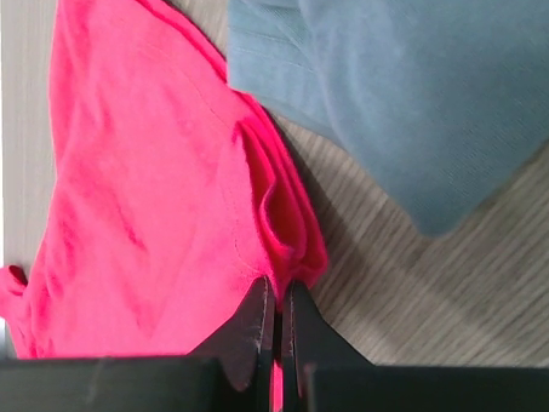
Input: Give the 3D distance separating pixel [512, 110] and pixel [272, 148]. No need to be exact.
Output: 98 millimeters
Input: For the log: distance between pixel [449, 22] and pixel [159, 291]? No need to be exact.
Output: 227 millimeters
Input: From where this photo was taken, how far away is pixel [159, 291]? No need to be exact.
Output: 276 millimeters
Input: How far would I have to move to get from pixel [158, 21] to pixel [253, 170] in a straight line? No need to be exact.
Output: 96 millimeters
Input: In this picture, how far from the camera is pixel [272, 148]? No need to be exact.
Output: 177 millimeters
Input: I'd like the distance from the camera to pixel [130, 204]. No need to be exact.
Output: 283 millimeters
